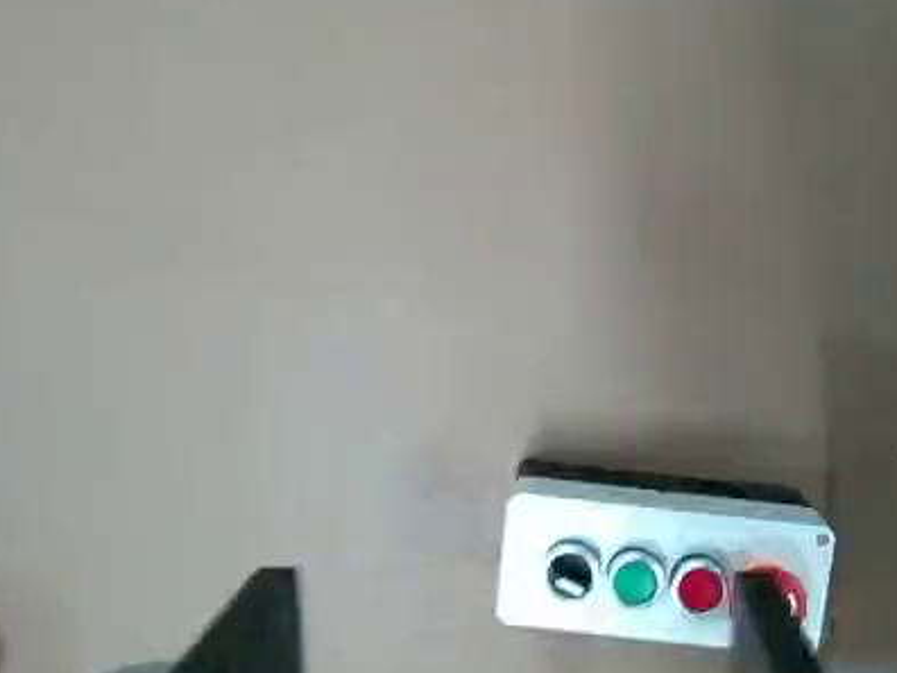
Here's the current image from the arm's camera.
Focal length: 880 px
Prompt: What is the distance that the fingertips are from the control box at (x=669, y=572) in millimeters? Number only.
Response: 315

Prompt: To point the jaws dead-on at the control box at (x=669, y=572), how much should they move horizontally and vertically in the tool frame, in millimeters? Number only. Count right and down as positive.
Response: [56, 121]

